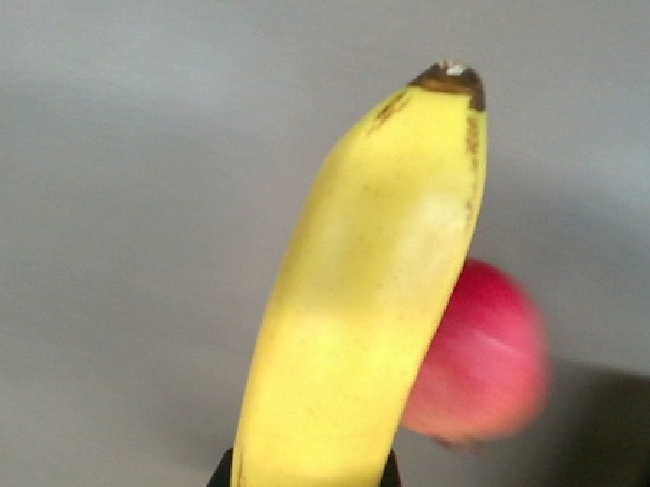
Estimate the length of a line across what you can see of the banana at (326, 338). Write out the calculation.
Physical size ≈ 3.4 cm
Opposite edges: (263, 318), (419, 367)
Size in the image = √((419 − 263)² + (367 − 318)²) = 164 px
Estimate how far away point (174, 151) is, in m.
0.265
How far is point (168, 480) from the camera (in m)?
0.310
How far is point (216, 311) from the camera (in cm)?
28.4
